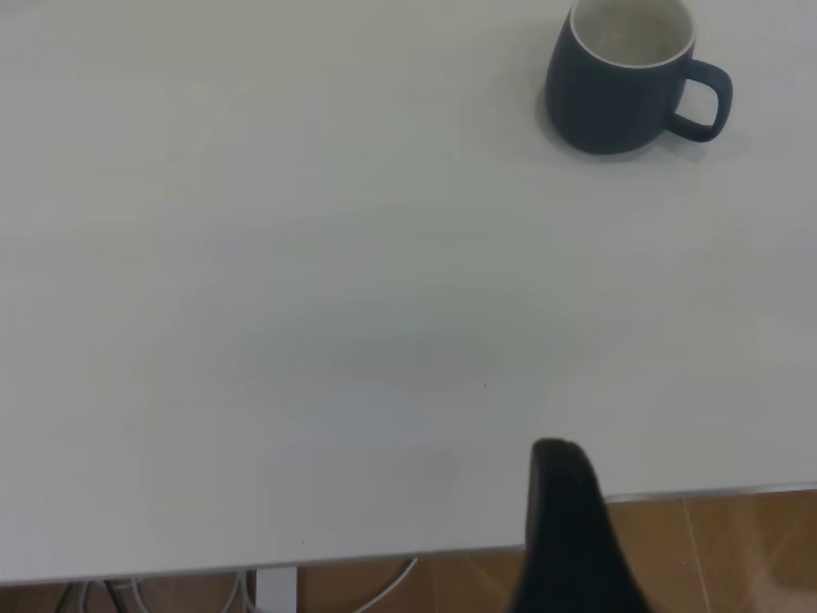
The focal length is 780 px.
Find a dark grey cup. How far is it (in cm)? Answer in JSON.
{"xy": [621, 78], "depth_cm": 44.1}
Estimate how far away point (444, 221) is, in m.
0.493
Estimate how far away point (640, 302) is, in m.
0.470
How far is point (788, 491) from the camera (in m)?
0.449
